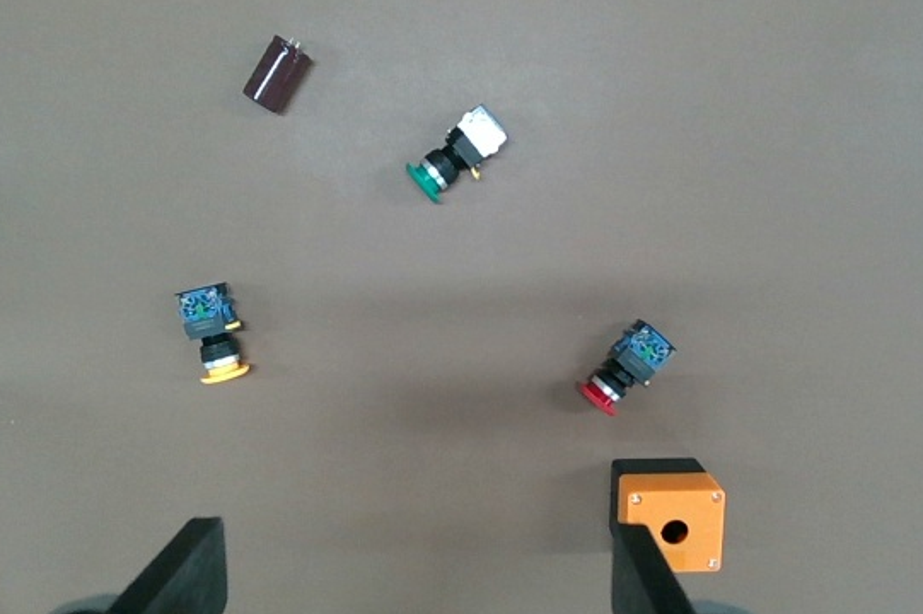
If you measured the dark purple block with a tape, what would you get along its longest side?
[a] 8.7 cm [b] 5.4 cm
b
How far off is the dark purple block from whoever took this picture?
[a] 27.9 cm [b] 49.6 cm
b
